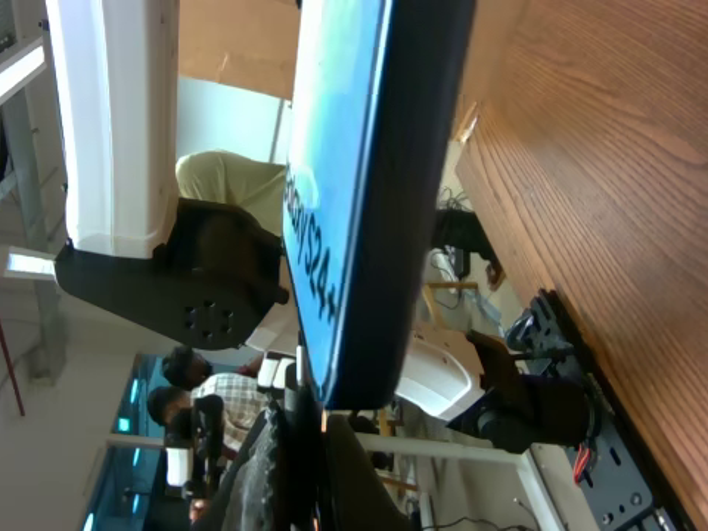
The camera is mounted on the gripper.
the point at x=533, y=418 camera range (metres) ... 0.43
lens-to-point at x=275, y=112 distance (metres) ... 3.17
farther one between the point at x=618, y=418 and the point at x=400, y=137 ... point at x=618, y=418
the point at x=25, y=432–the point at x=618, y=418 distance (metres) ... 3.84
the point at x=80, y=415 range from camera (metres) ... 3.35
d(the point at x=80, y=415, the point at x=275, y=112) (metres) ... 2.59
